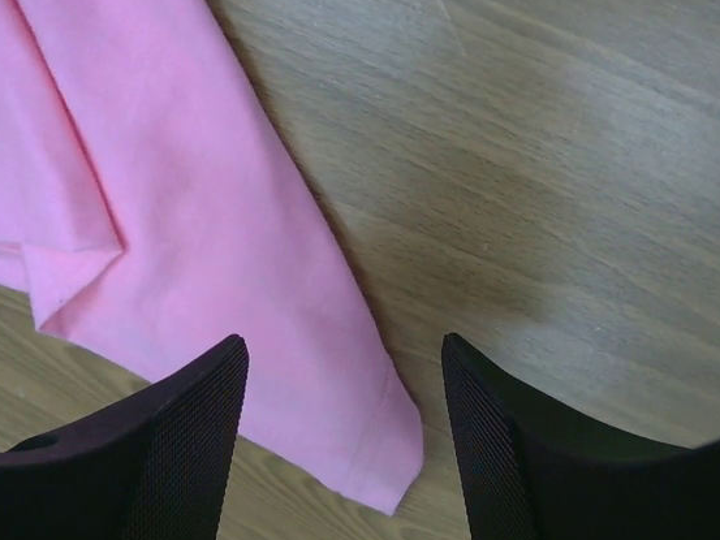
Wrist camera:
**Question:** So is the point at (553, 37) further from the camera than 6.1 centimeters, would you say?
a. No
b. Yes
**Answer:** b.

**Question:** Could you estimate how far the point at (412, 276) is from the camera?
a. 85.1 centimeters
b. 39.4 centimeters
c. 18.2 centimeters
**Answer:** c.

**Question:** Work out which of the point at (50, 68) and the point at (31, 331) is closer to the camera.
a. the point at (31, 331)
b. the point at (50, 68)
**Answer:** b.

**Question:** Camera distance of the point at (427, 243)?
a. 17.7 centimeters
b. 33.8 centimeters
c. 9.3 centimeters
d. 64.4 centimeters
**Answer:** a.

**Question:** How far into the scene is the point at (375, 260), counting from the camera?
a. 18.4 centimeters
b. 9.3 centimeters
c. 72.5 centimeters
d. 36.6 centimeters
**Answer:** a.

